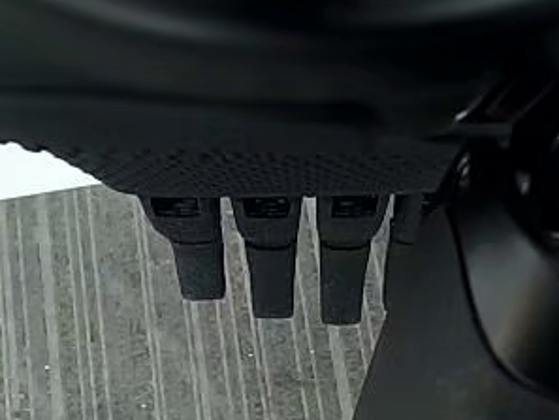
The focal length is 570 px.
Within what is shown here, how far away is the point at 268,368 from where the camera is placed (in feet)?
1.802

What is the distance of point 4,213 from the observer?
2.117ft

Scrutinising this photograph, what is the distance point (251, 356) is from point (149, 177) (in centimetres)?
49.4

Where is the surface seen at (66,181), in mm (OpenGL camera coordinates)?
(-228, 27, -636)

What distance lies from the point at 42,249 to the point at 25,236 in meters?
0.026

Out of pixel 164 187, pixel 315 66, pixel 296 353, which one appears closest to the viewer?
pixel 315 66

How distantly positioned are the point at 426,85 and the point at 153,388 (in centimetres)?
55.6

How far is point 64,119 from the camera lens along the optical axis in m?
0.064

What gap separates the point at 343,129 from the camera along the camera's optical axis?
0.198ft

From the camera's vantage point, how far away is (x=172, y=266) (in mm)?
596

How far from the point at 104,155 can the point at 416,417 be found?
4.9 cm

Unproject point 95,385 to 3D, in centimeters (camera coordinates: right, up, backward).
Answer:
(-18.8, -17.8, -56.7)

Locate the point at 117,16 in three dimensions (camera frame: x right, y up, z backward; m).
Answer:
(-0.013, 0.016, -0.051)

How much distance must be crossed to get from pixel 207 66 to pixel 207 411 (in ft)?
1.761

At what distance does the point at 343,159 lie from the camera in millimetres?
74

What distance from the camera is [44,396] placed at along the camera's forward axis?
1.873 feet

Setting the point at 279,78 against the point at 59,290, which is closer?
the point at 279,78

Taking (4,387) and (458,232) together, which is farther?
(4,387)

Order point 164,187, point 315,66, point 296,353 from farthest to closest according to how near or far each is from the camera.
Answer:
point 296,353
point 164,187
point 315,66

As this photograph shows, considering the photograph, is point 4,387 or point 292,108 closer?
point 292,108

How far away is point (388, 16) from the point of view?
1.91 inches

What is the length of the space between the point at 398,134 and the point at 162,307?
0.551 m

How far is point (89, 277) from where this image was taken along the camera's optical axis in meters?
0.606
